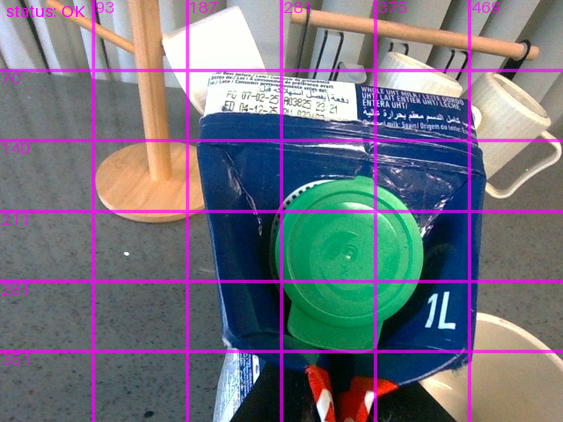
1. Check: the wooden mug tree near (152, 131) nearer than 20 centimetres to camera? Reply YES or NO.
NO.
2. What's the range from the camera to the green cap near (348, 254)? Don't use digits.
Seven centimetres.
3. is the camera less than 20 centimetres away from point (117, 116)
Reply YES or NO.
NO.
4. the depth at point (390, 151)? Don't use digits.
Eight centimetres.
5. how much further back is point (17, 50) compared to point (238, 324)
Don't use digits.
Forty-two centimetres.
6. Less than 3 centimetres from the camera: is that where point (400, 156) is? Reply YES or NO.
NO.
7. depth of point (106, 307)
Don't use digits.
Twenty-six centimetres.
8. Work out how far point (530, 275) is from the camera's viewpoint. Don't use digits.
Thirty-six centimetres.
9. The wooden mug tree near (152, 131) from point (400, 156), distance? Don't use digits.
Twenty-nine centimetres.
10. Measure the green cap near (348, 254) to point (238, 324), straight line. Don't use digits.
Three centimetres.
